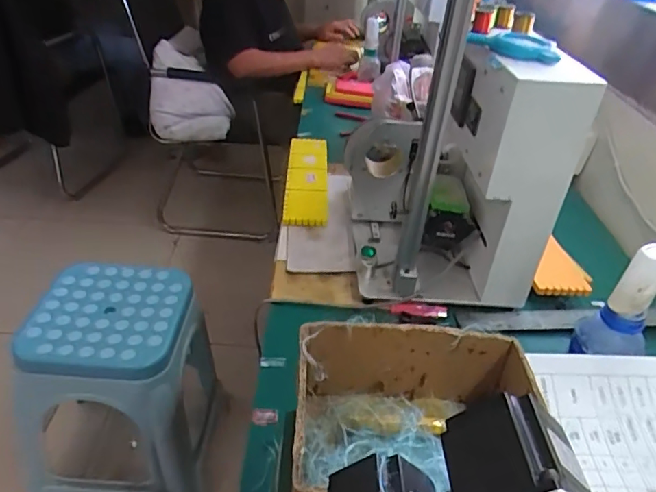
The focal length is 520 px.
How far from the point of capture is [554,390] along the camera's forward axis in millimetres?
521

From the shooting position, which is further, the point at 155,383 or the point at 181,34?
the point at 181,34

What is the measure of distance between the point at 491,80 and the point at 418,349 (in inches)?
14.27

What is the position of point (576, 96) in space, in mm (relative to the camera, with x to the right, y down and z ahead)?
(268, -163, 566)

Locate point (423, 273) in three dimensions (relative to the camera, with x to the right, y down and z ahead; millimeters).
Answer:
(139, 40, 770)

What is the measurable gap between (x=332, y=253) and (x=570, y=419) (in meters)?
0.43

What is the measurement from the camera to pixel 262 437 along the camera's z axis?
1.851ft

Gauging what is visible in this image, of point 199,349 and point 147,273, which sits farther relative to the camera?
point 199,349

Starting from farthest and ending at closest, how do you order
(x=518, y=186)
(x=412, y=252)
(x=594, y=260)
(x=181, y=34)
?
(x=181, y=34) > (x=594, y=260) > (x=412, y=252) > (x=518, y=186)

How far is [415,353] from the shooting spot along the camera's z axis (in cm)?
47.1

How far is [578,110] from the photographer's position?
577 mm

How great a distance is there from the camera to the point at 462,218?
75.2 cm

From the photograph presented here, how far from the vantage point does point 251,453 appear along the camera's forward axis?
0.55 m

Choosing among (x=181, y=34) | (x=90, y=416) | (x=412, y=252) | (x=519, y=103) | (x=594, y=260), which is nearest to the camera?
(x=519, y=103)

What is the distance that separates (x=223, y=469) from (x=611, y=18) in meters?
1.56

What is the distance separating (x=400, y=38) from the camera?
1.49m

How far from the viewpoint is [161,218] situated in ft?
6.77

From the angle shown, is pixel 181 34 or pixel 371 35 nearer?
pixel 371 35

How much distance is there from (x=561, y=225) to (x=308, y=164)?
0.52 metres

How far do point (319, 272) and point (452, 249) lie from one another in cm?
20.4

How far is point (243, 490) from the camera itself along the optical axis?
520 millimetres

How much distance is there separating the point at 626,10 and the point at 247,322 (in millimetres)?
1335

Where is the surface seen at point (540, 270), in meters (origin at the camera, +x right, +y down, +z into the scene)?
(0.298, 0.033, 0.743)
